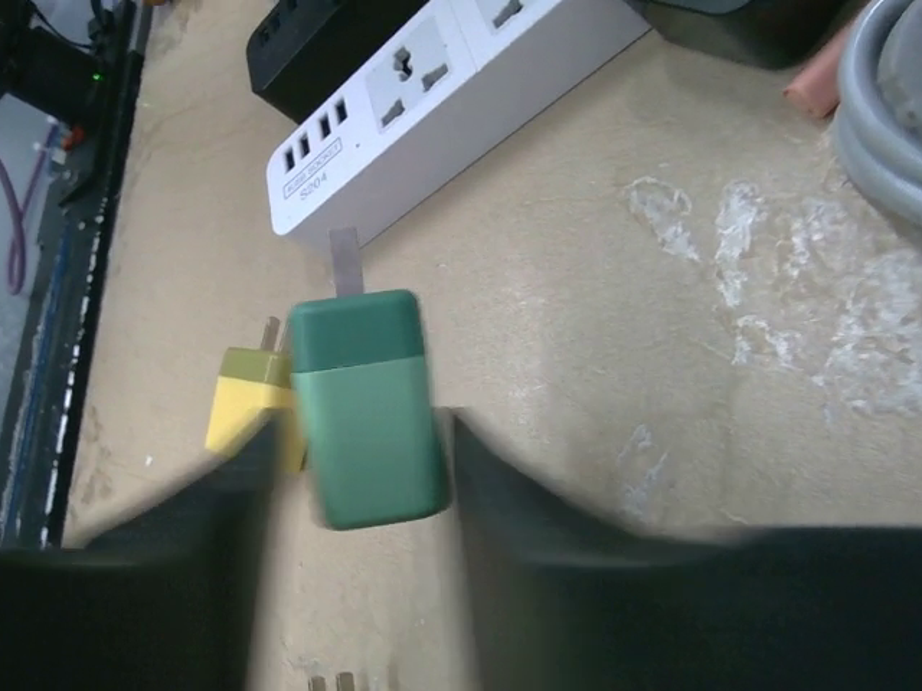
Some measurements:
Is it true that the yellow plug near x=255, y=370 is closer to the camera than the green adapter? -> No
Pulled directly away from the camera, would the yellow plug lead the way ahead of the green adapter? -> Yes
Someone sharing the camera's viewpoint is told to glance toward the yellow plug. With 12 o'clock straight ahead, should they glance nearer 9 o'clock or 3 o'clock? -> 9 o'clock
